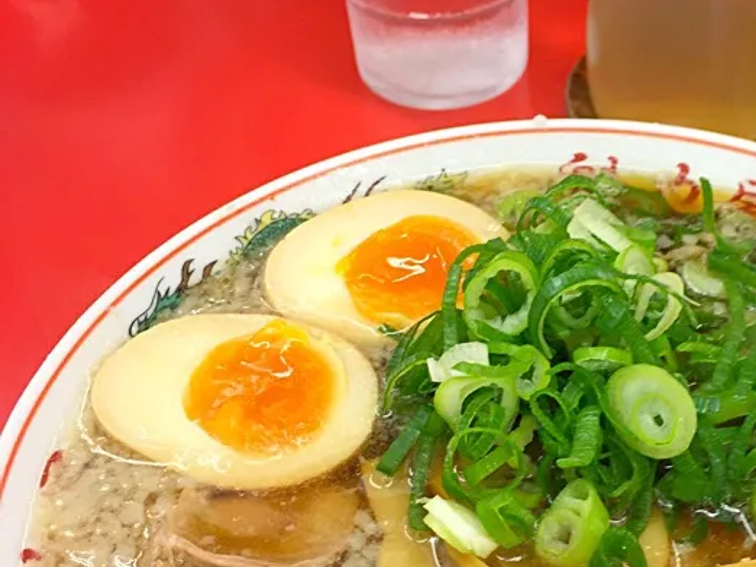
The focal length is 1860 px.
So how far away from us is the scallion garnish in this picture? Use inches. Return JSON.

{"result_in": 14.0}

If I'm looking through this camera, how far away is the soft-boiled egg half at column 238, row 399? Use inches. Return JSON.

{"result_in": 15.2}

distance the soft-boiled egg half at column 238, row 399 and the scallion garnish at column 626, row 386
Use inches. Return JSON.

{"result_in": 3.3}

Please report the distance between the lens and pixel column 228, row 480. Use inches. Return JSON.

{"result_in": 14.9}

